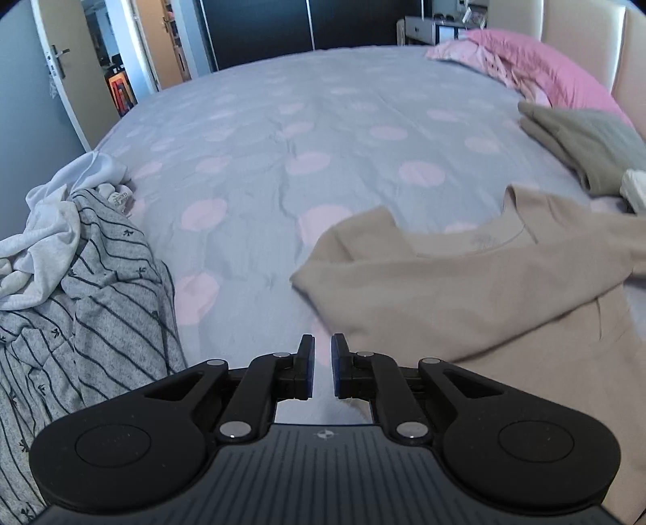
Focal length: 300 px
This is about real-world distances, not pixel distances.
The point at <349, 462> and the point at <548, 171> are 0.595 m apart.
In terms of distance to the camera, between the point at <566, 262> and the point at <435, 101> the larger belongs to the point at <435, 101>.
How much farther the point at <504, 139> is than the point at <349, 462> from the camera: 0.445 m.
